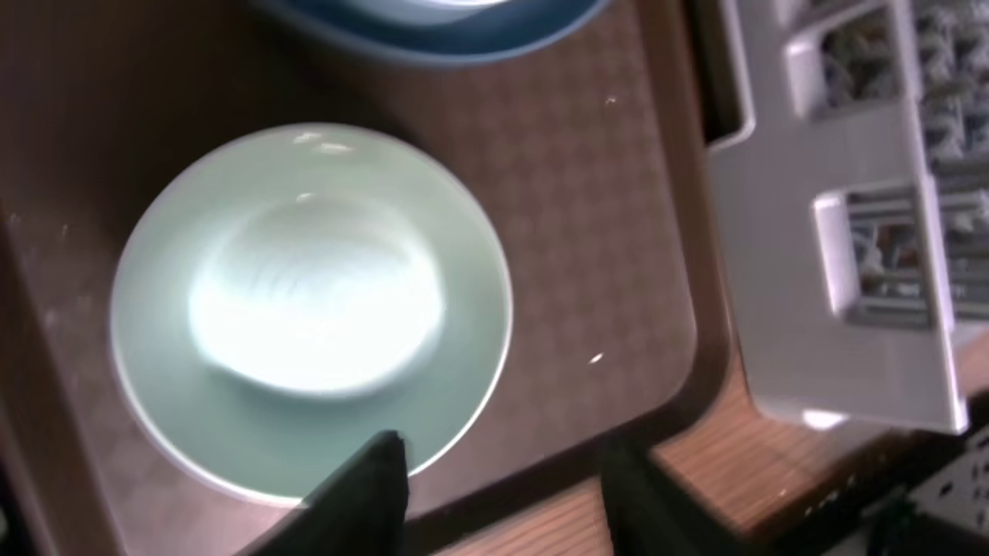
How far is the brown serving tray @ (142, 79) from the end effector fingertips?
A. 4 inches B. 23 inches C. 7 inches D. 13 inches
C.
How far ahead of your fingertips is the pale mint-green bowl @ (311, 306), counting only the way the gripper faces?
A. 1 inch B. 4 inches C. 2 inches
B.
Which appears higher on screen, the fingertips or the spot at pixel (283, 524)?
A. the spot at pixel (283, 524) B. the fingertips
B.
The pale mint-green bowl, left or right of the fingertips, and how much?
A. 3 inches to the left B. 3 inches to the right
A.
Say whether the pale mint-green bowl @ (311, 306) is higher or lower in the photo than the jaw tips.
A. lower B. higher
B.
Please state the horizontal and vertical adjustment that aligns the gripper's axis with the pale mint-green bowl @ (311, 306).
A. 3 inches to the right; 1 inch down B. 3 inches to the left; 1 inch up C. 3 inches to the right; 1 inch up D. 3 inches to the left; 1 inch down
D.
